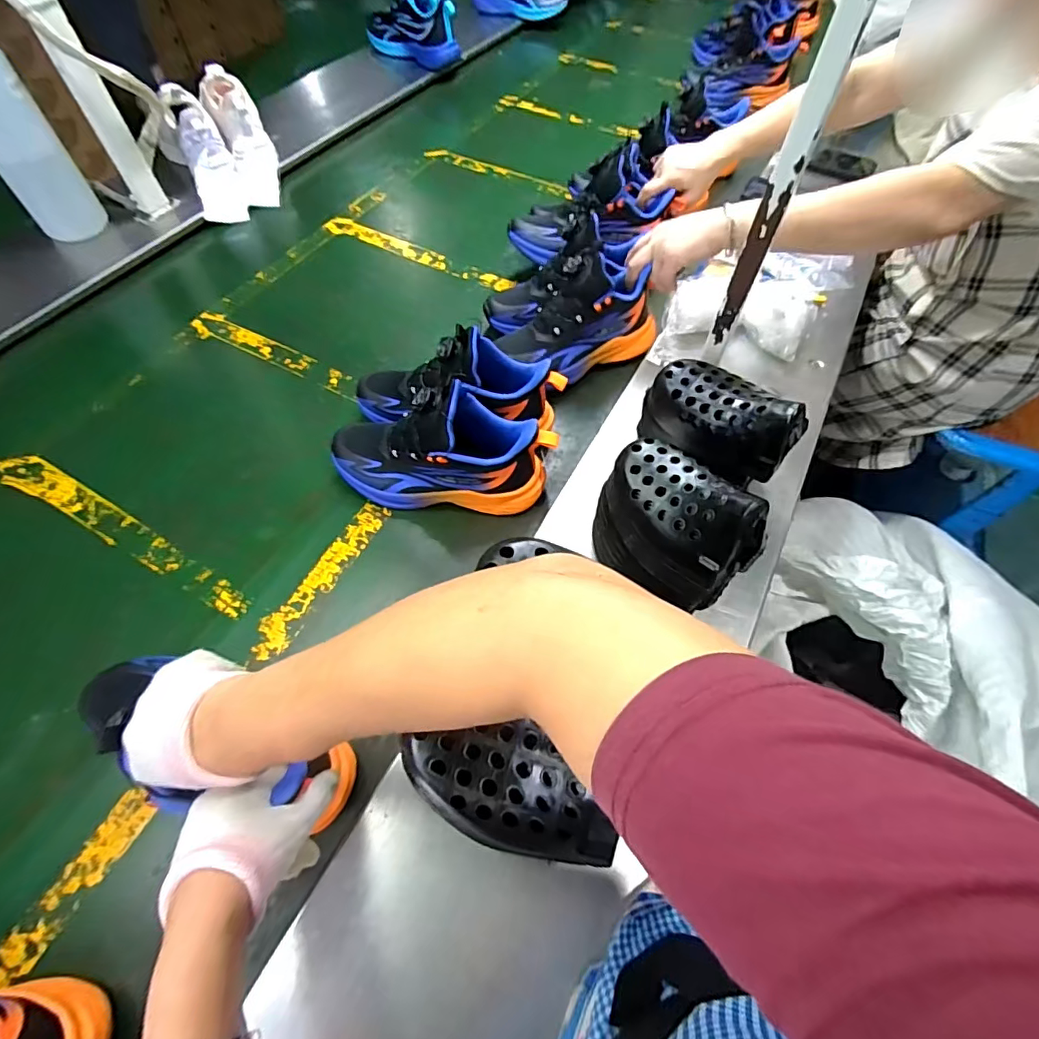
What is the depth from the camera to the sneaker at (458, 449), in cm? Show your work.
Edges: (336, 433), (556, 446)
Actual size across the line of sight: about 23.8 cm
Size in the image = sqrt((556 - 336)^2 + (446 - 433)^2) = 220 px
Focal length: about 520 px
Depth = focal length * actual size / size in the image = 520 * 23.8 / 220 = 56.3 cm
